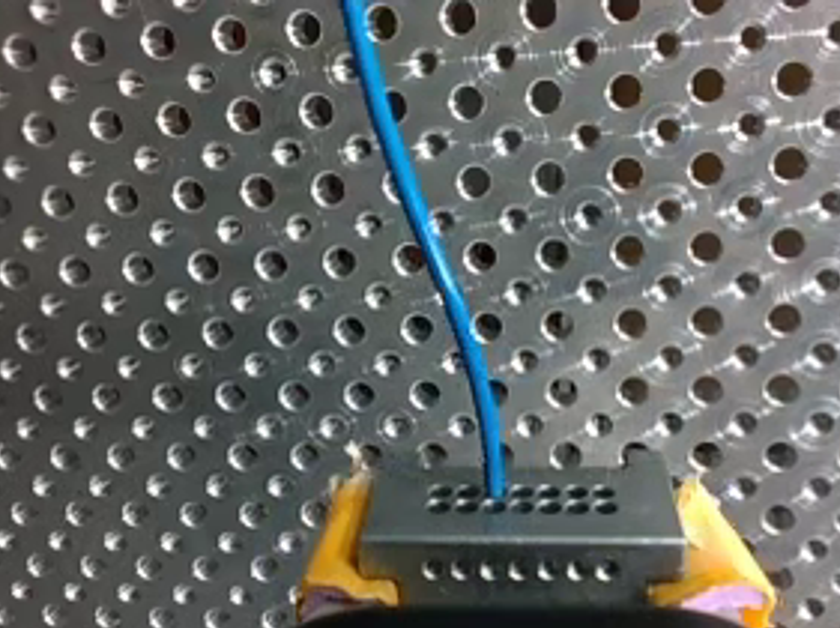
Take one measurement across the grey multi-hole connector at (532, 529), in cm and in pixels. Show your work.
Physical span ≈ 4.3 cm
Edge pixels: (366, 529), (680, 529)
Span in pixels = 680 − 366 = 314 px
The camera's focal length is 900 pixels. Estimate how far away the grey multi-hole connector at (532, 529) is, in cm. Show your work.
Depth = focal length × physical span ÷ span in pixels = 900 × 4.3 ÷ 314 = 12.3 cm
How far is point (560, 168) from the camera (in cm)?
23.5
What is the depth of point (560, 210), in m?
0.24
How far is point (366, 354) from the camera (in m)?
0.26
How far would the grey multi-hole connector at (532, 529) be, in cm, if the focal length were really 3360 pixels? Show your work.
Depth = focal length × physical span ÷ span in pixels = 3360 × 4.3 ÷ 314 = 46.0 cm
